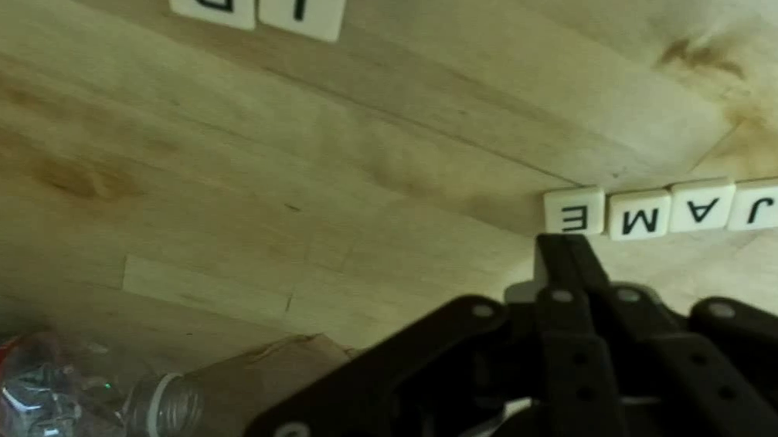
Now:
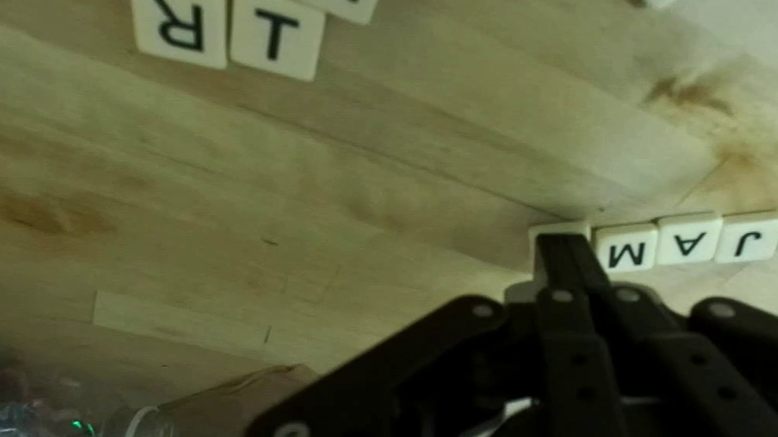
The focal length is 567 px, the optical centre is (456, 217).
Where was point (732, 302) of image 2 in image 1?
on the gripper
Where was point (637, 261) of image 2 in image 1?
[651, 227]
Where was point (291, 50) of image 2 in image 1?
[316, 11]
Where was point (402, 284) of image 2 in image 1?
[420, 252]
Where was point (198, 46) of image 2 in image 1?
[229, 7]
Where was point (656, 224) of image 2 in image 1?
[669, 190]
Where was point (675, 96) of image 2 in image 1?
[688, 58]
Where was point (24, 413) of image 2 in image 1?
[57, 375]
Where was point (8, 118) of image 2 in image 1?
[47, 81]
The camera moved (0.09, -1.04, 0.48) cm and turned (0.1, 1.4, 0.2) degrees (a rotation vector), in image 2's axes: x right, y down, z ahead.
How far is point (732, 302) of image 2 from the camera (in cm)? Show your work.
Match in image 1: it moves with the camera, so can't triangulate
Depth by eye ≈ 12.1 cm
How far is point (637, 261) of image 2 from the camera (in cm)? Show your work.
Match in image 1: (651, 227)
Lens distortion: small
Corrected for the turn = (651, 227) rotated by (-0.1, -1.4, -0.2) degrees = (636, 227)
Shift in y = 227 − 261 = -34 px
Pixels from centre = 227 − 217 = 10 px
Depth = (focal length × move down − pixels from centre × move ahead) / shift = (567 × (-1.04) − 10 × 0.48) / (-34) = (-589.68 − 4.8) / (-34) = -594.48 / (-34) = 17.5 cm
